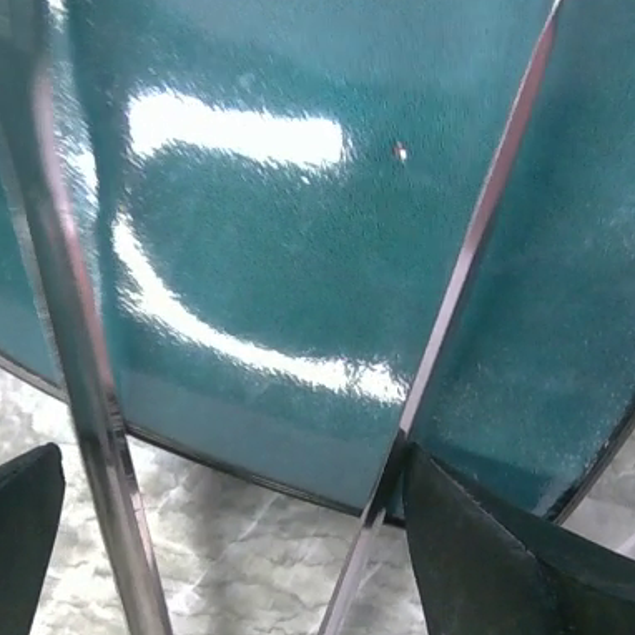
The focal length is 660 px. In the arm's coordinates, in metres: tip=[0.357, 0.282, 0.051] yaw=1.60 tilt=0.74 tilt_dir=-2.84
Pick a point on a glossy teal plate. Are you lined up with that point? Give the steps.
Glossy teal plate: at (275, 153)
Spot straight below the gripper: (248, 444)
Offset right in the image ~ 0.006 m
Offset up in the image ~ 0.071 m
Image right, in the arm's axes = (cos(yaw), sin(yaw)) = (cos(1.60), sin(1.60)) = (-0.029, 1.000)
Image up, in the arm's axes = (-sin(yaw), cos(yaw)) = (-1.000, -0.029)
Move = offset right * image right + offset up * image up = 0.006 * (-0.029, 1.000) + 0.071 * (-1.000, -0.029) = (-0.071, 0.004) m
New position = tip + move = (0.357, 0.282) + (-0.071, 0.004) = (0.286, 0.286) m
Distance to move = sqrt((-0.071)**2 + 0.004**2) = 0.071 m
Lined up (within 0.02 m)? 0.071 >= 0.02, so no
